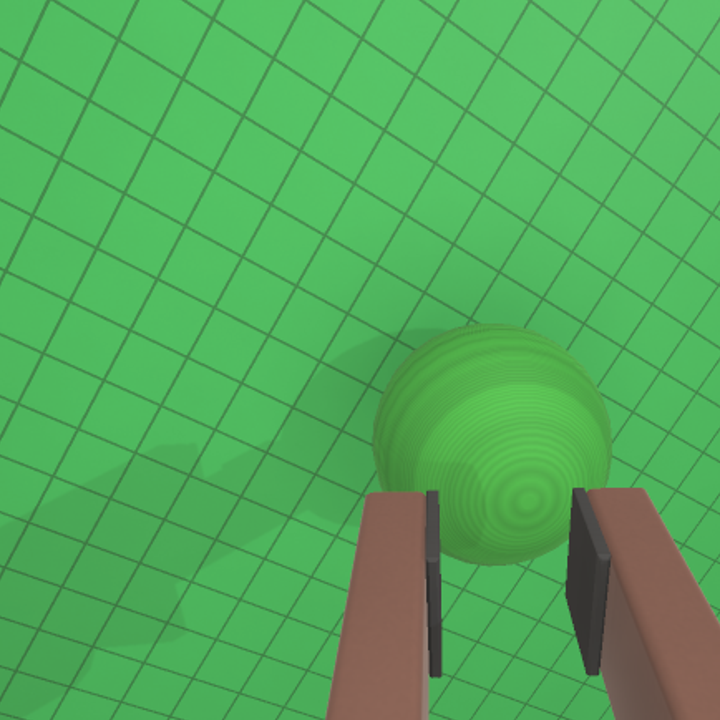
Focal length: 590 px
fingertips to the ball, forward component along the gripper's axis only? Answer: 1.1 inches
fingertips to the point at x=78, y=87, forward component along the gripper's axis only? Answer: 2.9 inches
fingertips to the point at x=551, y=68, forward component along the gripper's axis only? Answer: 3.7 inches
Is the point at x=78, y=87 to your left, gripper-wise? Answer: Yes
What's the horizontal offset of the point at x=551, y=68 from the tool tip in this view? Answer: Right 0.8 inches
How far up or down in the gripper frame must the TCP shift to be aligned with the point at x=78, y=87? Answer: Up 2.9 inches
